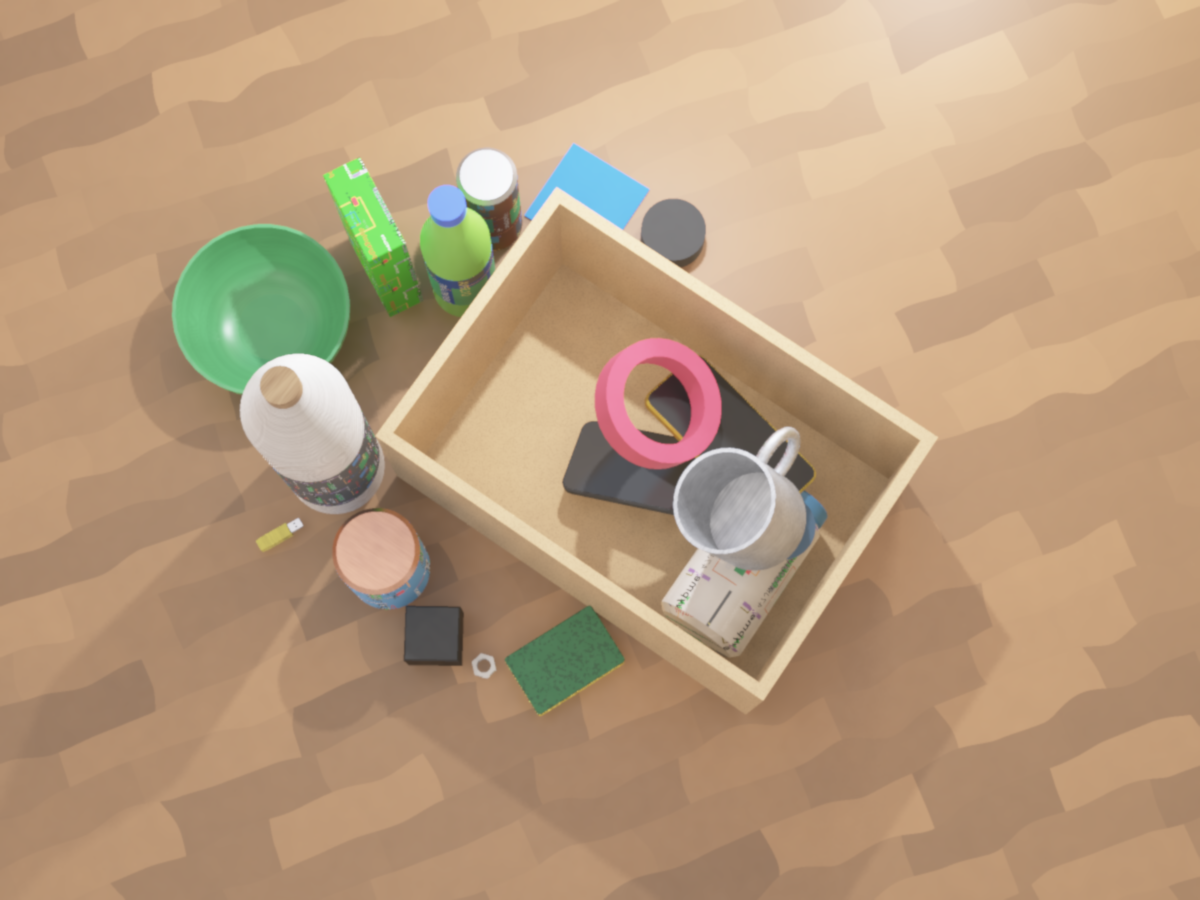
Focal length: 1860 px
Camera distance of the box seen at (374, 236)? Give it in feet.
around 5.1 ft
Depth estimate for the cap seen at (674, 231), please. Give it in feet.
around 5.6 ft
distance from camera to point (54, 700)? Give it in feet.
around 5.4 ft
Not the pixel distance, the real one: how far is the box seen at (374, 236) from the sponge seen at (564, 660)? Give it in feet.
around 1.3 ft
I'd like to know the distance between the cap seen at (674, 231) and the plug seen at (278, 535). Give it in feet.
around 1.5 ft
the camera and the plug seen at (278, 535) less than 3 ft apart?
nope
